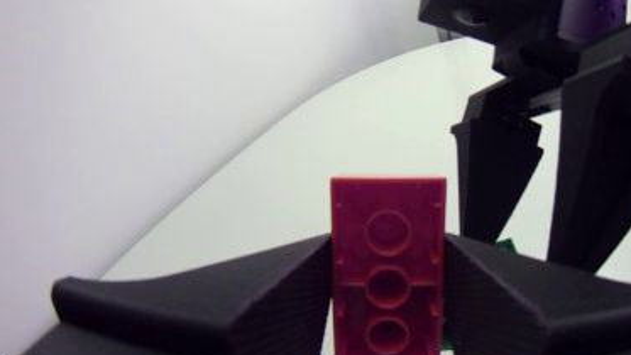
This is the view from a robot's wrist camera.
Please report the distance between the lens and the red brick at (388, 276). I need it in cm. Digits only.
10.7
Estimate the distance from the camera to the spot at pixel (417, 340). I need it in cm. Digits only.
10.7
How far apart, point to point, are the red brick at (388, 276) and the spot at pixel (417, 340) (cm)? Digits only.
2.3
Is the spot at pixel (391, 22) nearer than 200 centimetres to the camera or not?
Yes
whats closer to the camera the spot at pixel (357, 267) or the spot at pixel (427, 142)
spot at pixel (357, 267)
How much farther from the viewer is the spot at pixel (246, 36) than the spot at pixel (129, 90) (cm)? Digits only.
14.4
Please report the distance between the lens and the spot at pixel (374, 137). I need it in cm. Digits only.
63.8
